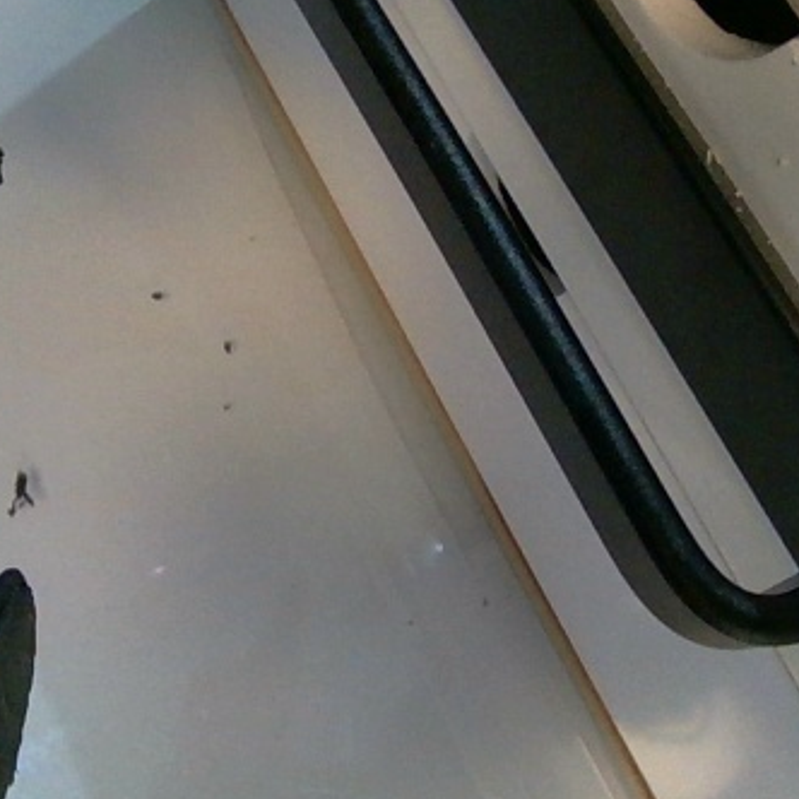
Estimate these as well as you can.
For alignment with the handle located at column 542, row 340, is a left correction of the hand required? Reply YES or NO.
NO.
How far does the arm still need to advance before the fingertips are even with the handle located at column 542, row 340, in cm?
For the fingertips to be even with the handle located at column 542, row 340, the arm must advance 4.4 centimeters.
